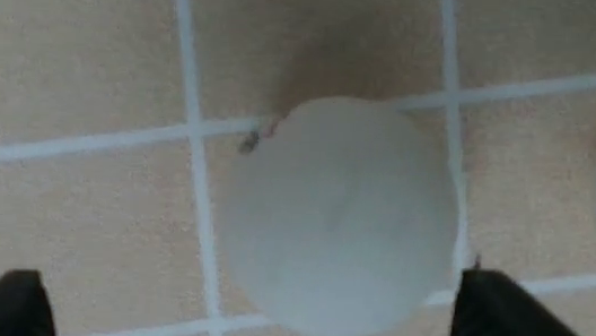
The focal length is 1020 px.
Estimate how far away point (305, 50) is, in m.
0.186
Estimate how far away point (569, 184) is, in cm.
19.1
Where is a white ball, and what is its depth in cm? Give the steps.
Position in the image: (342, 212)
Edge pixels: (248, 295), (435, 146)
Span in pixels = √((435 − 248)² + (295 − 146)²) = 239 px
Actual span ≈ 3.8 cm
Depth = focal length × actual span ÷ span in pixels = 1020 × 3.8 ÷ 239 = 16.2 cm
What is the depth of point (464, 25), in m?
0.185
